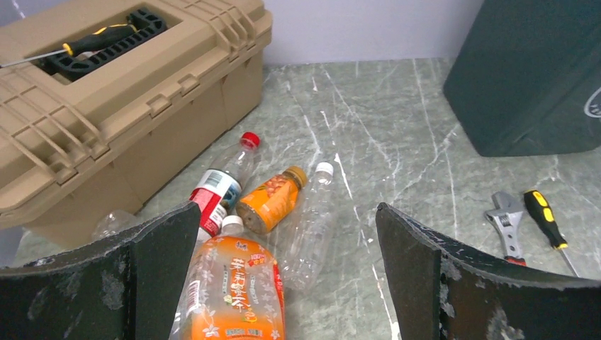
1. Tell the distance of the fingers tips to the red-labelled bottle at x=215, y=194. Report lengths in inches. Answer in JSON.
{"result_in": 12.2}
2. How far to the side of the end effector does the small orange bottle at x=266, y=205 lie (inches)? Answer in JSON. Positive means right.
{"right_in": -1.7}
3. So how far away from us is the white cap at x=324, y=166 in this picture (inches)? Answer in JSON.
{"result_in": 20.5}
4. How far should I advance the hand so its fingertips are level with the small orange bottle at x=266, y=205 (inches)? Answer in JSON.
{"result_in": 6.1}
